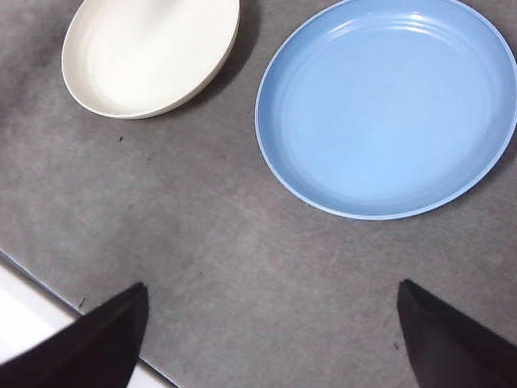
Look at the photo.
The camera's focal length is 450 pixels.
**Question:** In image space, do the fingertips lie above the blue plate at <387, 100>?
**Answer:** No.

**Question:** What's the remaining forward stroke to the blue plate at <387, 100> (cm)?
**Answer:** 26.6 centimetres.

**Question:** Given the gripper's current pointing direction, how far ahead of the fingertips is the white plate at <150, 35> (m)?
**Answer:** Approximately 0.397 metres.

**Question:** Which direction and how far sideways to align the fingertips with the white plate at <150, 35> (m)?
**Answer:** It's 0.129 metres to the left.

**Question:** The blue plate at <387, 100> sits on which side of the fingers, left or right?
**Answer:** Right for the blue plate at <387, 100>.

